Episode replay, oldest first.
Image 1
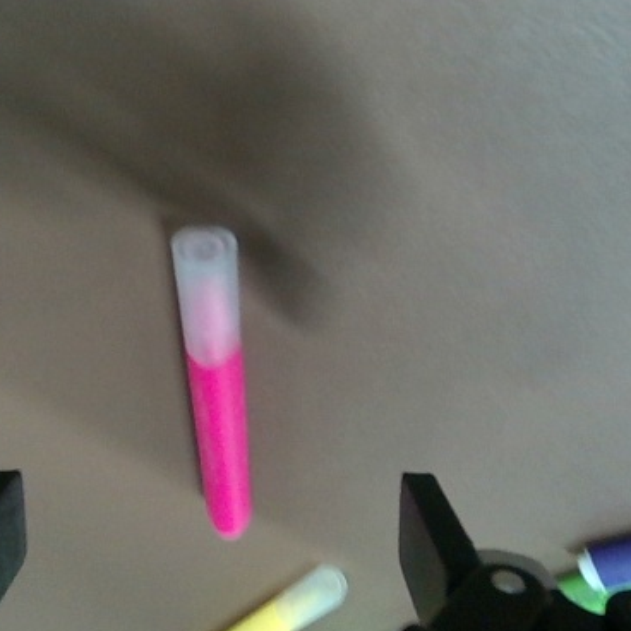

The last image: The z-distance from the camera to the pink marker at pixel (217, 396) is 19.2 cm.
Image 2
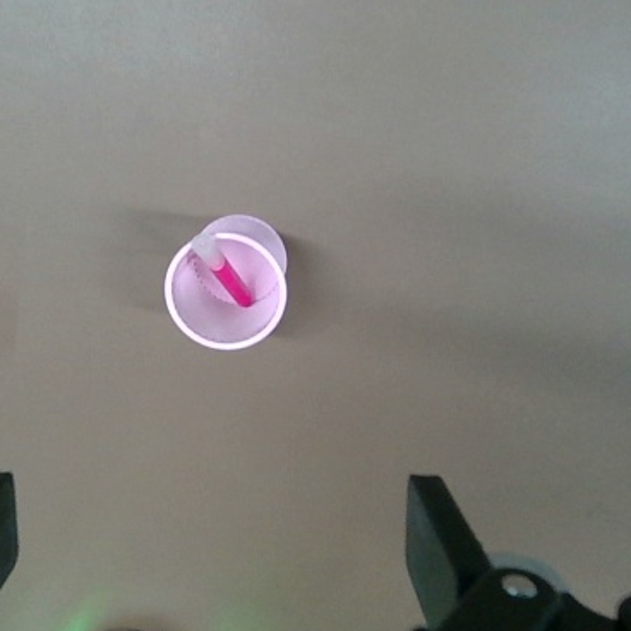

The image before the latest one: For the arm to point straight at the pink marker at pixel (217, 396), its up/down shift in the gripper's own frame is 2.2 cm up.
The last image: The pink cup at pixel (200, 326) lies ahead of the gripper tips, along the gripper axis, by 35.4 cm.
